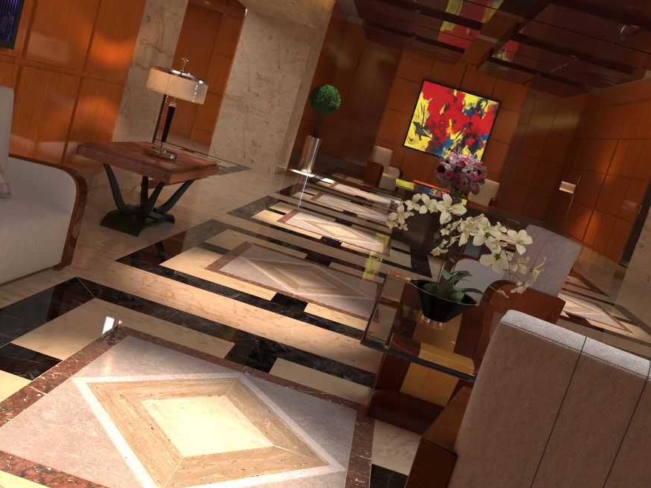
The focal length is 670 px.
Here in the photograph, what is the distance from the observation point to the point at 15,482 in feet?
6.58

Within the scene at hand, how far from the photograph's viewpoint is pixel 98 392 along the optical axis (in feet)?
8.72

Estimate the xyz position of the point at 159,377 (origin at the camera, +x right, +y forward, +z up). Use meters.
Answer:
(-0.72, 2.94, -0.58)

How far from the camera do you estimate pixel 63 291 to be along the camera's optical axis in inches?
141

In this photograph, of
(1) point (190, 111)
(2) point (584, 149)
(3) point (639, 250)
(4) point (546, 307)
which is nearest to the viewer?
(4) point (546, 307)

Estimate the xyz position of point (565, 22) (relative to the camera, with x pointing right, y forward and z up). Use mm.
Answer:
(3038, 8302, 2799)

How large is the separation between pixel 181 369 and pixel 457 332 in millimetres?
1302

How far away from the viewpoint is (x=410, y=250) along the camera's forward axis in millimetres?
8385

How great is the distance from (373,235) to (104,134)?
158 inches

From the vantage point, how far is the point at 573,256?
4522mm

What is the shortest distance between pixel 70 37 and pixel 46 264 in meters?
1.80

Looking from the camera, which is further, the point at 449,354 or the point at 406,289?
the point at 406,289

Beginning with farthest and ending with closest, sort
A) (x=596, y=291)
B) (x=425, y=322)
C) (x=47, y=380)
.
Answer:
(x=596, y=291) → (x=425, y=322) → (x=47, y=380)

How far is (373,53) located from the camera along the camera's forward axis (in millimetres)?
18524

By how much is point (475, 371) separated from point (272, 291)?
230 centimetres

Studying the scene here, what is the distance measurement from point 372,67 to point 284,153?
6884 mm

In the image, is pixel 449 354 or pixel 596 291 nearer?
pixel 449 354

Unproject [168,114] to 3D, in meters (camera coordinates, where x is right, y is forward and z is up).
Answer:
(-1.23, 5.20, 1.01)

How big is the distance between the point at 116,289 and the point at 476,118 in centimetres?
1382

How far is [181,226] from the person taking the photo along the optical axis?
5.88 metres

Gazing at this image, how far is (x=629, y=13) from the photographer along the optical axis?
7420 mm

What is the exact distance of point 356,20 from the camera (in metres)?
18.5

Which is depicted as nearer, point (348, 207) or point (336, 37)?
point (348, 207)
